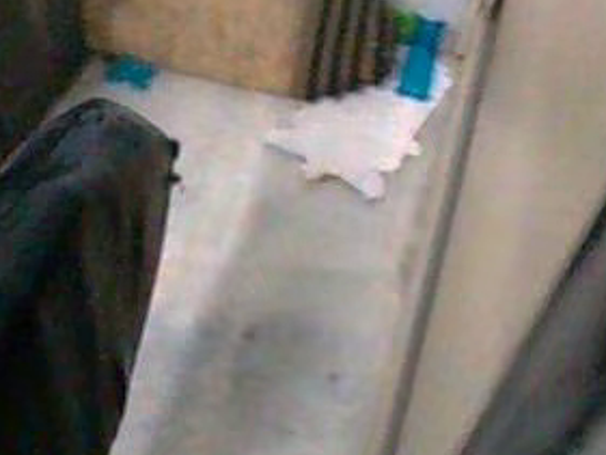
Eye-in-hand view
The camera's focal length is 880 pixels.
### Find the distance between the point at (100, 141) and the camera. Reply in plain English.
The point at (100, 141) sits about 8.4 centimeters away.

### Give me the direct distance from the point at (352, 1) to the point at (298, 108). Reply in plain English.
15.6 centimeters

### Depth of the point at (85, 190) from the viewer? Reply in plain English.
That's 7.7 centimeters.

### How far does the camera sit from the point at (216, 341)? Reply in plain English.
Roughly 88.7 centimeters.

### Depth to the point at (57, 225), please. Reply in plain English.
Looks like 7.2 centimeters.

